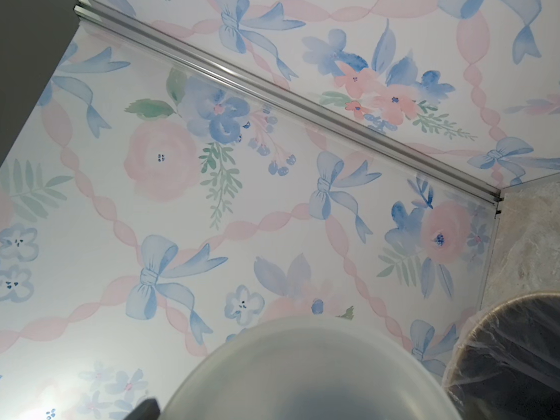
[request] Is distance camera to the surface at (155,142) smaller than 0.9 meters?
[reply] yes
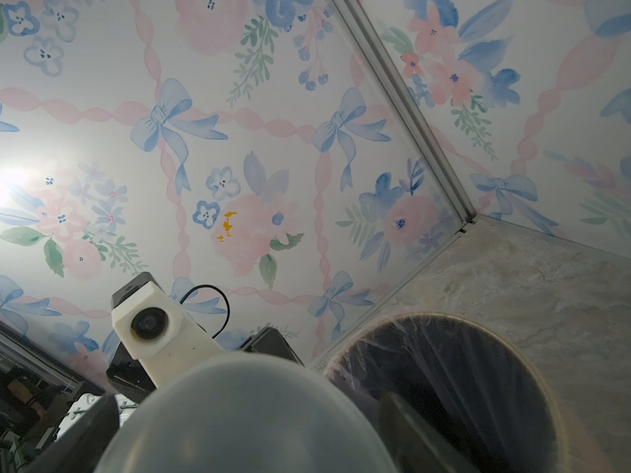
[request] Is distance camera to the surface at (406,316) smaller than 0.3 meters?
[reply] no
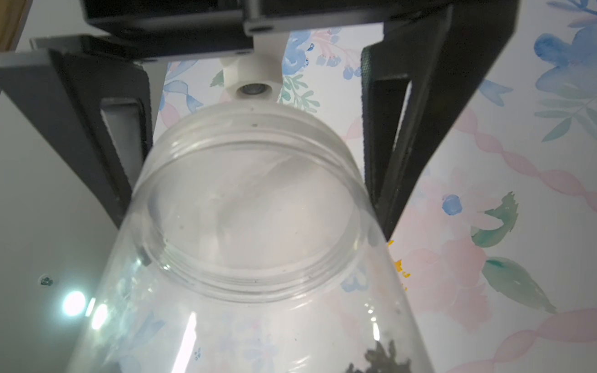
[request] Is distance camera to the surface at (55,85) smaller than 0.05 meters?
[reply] no
